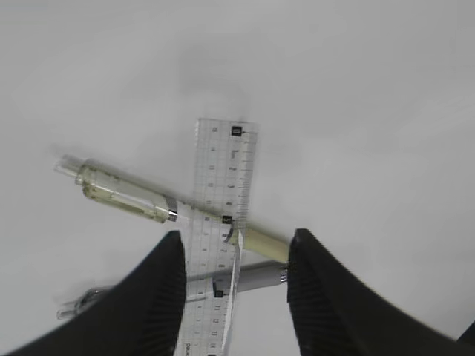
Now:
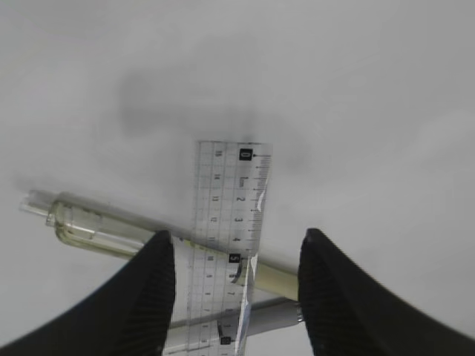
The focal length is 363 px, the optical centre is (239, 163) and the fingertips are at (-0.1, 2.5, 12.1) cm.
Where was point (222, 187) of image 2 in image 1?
[217, 157]
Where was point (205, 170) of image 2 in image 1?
[204, 143]
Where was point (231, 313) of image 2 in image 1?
[224, 268]
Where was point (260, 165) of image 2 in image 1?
[248, 140]
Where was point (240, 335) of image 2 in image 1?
[232, 294]
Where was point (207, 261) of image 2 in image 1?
[204, 221]
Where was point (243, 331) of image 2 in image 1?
[235, 289]
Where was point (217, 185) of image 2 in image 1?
[213, 155]
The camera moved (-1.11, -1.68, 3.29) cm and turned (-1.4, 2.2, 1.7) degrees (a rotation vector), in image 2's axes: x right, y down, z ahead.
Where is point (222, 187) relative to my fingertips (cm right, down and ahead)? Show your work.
In image 1: (217, 157)
Lens distortion: small
With the camera's turn undone = (217, 157) rotated by (1.4, -2.2, -1.7) degrees = (203, 149)
Disparity in y = 149 - 187 = -38 px
Pixels from centre = 149 - 163 = -14 px
Depth = (focal length × move down - pixels from centre × move ahead) / disparity = (363 × (-1.68) - (-14) × 3.29) / (-38) = (-609.84 - (-46.06)) / (-38) = -563.78 / (-38) = 14.8 cm
Right of the camera = (x - centre x) × depth / focal length = (222 - 239) × 14.8 / 363 = -0.7 cm
Down from the camera = (y - centre y) × depth / focal length = (187 - 163) × 14.8 / 363 = 1.0 cm
Offset = (right, down, depth) - fingertips = (-0.7, 1.0, 14.8) - (-0.1, 2.5, 12.1) = (-0.6, -1.5, 2.7) cm
Between the fingers? no
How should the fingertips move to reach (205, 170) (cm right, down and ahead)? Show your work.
In image 1: (204, 143)
Lens distortion: small
With the camera's turn undone = (204, 143) rotated by (1.4, -2.2, -1.7) degrees = (189, 135)
Disparity in y = 135 - 170 = -35 px
Pixels from centre = 135 - 163 = -28 px
Depth = (focal length × move down - pixels from centre × move ahead) / disparity = (363 × (-1.68) - (-28) × 3.29) / (-35) = (-609.84 - (-92.12)) / (-35) = -517.72 / (-35) = 14.8 cm
Right of the camera = (x - centre x) × depth / focal length = (205 - 239) × 14.8 / 363 = -1.4 cm
Down from the camera = (y - centre y) × depth / focal length = (170 - 163) × 14.8 / 363 = 0.3 cm
Offset = (right, down, depth) - fingertips = (-1.4, 0.3, 14.8) - (-0.1, 2.5, 12.1) = (-1.3, -2.2, 2.7) cm
Between the fingers? no
